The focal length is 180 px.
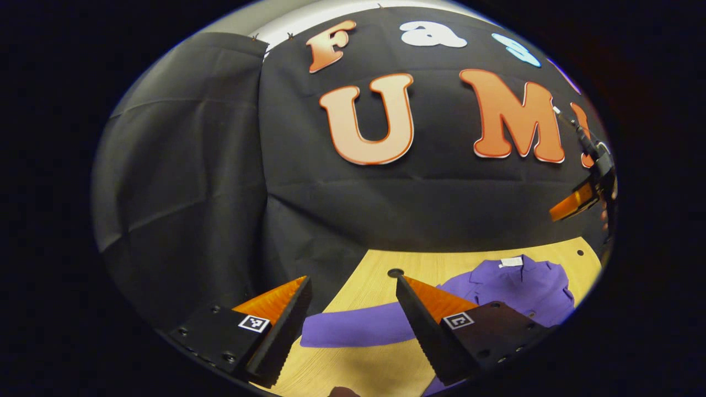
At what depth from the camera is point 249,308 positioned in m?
0.07

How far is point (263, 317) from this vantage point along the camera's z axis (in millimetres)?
66
